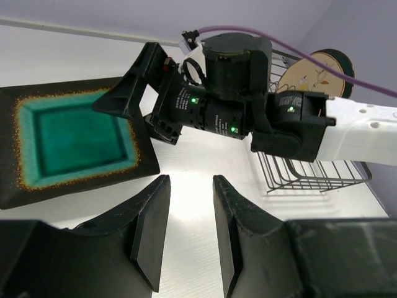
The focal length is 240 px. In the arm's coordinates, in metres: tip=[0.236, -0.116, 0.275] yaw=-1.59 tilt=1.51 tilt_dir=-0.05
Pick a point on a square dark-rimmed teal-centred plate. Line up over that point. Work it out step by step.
Square dark-rimmed teal-centred plate: at (68, 146)
Going straight down, the gripper lands at: (125, 260)
Gap right in the picture ~ -0.114 m
Gap up in the picture ~ 0.143 m
Picture right, in the arm's axes = (cos(yaw), sin(yaw)) = (cos(-1.59), sin(-1.59)) = (-0.019, -1.000)
Picture up, in the arm's axes = (-sin(yaw), cos(yaw)) = (1.000, -0.019)
Move = gap right * picture right + gap up * picture up = -0.114 * (-0.019, -1.000) + 0.143 * (1.000, -0.019) = (0.145, 0.111) m
New position = tip + move = (0.236, -0.116) + (0.145, 0.111) = (0.381, -0.005) m
Distance to move = sqrt(0.145**2 + 0.111**2) = 0.183 m
Lined up before moving (within 0.02 m)? 0.183 >= 0.02, so no
